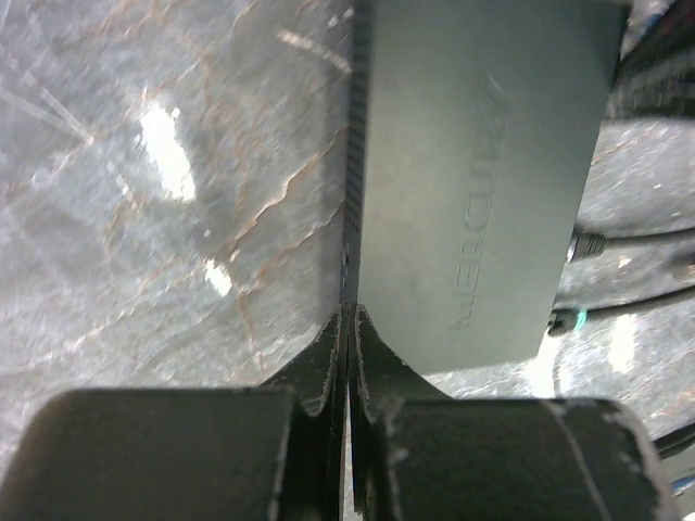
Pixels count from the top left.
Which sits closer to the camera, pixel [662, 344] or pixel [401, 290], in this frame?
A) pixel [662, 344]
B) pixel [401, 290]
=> B
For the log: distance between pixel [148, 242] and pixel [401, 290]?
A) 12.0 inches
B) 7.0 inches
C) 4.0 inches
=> C
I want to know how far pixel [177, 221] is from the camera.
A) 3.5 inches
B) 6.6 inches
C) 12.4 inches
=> B
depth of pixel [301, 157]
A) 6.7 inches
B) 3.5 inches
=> A
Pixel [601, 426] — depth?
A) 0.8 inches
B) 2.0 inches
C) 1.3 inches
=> C
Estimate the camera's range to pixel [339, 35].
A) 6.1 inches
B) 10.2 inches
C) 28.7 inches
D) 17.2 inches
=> A
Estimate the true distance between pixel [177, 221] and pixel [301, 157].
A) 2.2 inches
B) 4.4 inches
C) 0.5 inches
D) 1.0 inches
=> A
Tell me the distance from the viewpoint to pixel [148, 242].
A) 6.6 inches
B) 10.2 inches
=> A
